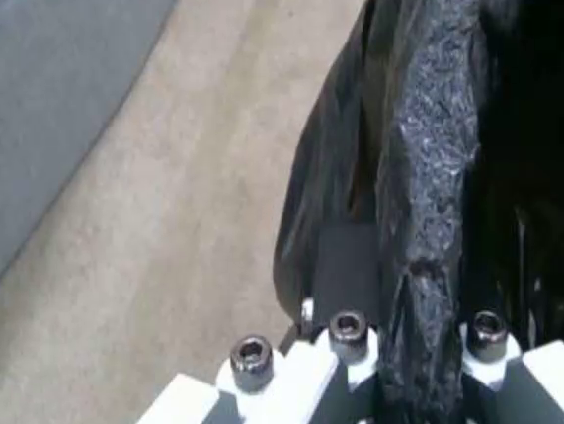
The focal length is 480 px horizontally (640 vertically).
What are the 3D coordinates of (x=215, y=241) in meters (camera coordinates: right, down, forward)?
(-0.071, 0.025, 0.555)

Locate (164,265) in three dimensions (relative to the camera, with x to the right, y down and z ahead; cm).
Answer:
(-12.5, 4.3, 54.9)

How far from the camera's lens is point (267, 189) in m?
0.58

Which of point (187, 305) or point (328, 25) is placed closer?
point (187, 305)

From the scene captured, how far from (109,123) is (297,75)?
0.835 feet

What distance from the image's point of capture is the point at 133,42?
2.287 ft

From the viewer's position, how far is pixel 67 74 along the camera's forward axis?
1.957 ft

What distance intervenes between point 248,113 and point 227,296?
214mm

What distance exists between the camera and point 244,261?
535 millimetres

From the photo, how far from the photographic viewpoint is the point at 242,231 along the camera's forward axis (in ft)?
1.82

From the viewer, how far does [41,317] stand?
0.54m

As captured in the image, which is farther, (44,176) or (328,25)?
(328,25)

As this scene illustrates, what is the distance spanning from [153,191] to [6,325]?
18.1 centimetres

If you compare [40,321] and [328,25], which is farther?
[328,25]

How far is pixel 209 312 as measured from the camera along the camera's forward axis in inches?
20.11

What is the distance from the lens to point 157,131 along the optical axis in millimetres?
658

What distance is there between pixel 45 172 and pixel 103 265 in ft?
0.37
